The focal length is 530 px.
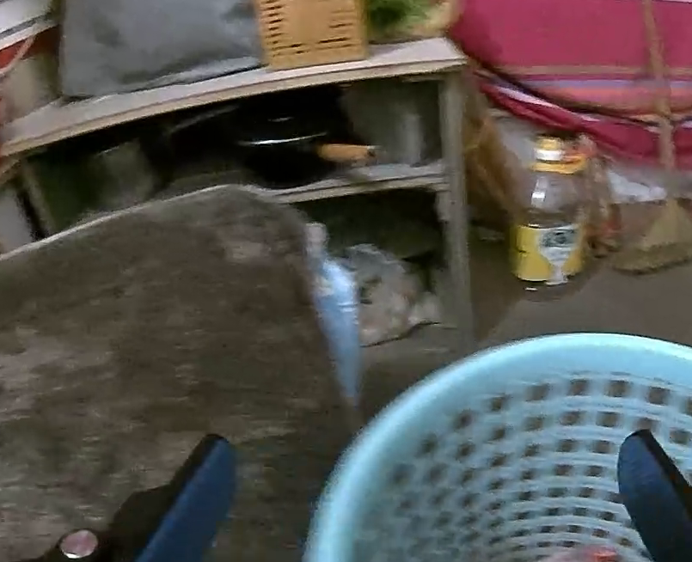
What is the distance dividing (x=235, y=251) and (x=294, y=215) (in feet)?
0.458

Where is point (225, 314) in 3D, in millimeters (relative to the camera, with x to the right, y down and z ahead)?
(-78, 21, 337)

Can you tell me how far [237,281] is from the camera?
367 mm

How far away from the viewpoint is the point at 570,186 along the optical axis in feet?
3.205

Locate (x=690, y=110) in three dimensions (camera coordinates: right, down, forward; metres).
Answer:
(0.850, -0.441, 1.076)

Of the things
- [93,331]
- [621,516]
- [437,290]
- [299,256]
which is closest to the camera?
[621,516]

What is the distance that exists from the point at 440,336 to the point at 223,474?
0.950 metres

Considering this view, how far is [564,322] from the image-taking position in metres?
0.998

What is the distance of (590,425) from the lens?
0.906 feet

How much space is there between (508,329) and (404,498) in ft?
2.699

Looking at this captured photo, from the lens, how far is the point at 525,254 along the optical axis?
1029mm

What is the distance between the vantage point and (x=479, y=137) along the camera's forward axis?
1.011 meters

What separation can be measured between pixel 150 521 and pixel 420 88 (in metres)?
0.764

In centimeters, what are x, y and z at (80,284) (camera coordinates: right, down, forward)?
(-22.6, 0.3, 40.8)

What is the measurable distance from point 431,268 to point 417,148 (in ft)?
1.098

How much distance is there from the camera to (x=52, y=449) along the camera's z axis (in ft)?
0.858

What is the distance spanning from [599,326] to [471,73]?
23.34 inches

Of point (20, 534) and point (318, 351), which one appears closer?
point (20, 534)

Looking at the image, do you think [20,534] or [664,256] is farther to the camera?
[664,256]

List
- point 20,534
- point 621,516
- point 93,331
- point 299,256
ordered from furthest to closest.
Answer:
point 299,256 → point 93,331 → point 621,516 → point 20,534

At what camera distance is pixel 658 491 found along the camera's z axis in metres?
0.083

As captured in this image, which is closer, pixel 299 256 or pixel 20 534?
pixel 20 534

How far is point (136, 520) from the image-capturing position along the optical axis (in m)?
0.084
